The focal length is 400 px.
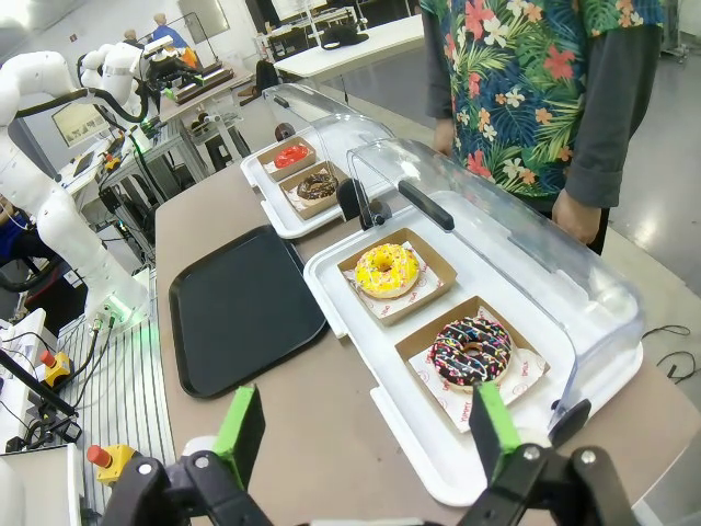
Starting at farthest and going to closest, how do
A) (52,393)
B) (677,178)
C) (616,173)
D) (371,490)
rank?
(677,178) → (52,393) → (616,173) → (371,490)

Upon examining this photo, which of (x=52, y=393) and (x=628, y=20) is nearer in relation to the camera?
(x=628, y=20)

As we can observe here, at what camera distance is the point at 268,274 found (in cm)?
70.0

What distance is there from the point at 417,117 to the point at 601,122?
265.3cm

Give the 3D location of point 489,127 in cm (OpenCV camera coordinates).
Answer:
(23.3, -24.3, 61.2)

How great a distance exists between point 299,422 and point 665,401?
452 millimetres

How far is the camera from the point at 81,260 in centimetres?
82.9

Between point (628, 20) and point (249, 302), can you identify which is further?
point (249, 302)

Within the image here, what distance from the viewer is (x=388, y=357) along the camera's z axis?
0.499m

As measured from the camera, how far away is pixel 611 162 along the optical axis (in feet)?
1.465

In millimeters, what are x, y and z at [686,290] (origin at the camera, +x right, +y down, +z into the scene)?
(1317, 77, 1153)

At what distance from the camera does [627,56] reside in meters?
0.362

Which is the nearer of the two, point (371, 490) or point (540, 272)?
point (540, 272)

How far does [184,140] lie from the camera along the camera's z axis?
200.3 cm

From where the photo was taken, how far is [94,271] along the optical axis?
2.857 feet

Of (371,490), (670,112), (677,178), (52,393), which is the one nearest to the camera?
(371,490)

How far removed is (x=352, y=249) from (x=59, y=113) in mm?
2862

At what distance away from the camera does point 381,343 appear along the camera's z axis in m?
0.518

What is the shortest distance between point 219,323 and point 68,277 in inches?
62.05

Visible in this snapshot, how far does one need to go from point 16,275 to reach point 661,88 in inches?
208.95

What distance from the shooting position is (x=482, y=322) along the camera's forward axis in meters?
0.449

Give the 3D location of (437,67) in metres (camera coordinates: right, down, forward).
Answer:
(0.181, -0.426, 0.739)

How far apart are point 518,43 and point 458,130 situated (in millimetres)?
253
